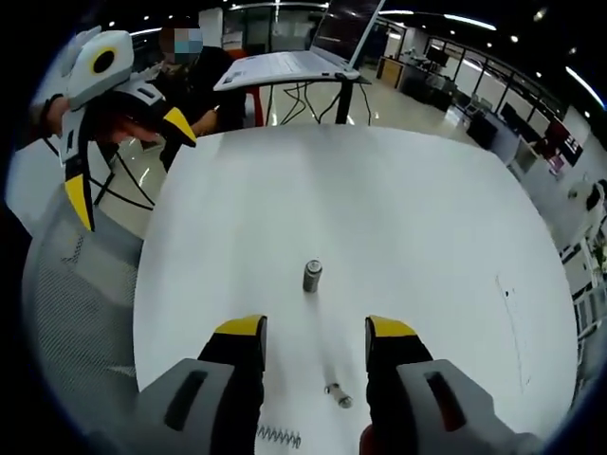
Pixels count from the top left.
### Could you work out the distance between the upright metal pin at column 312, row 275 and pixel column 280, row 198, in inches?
Just about 6.0 in.

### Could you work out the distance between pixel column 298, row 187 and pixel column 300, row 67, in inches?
Just about 10.2 in.

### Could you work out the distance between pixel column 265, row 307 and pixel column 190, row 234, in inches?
Just about 5.8 in.

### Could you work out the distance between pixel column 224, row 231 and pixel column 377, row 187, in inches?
Just about 9.9 in.

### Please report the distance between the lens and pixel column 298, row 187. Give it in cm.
30.5 cm from the camera.

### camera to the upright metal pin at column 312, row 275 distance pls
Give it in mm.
The camera is 173 mm from the upright metal pin at column 312, row 275.

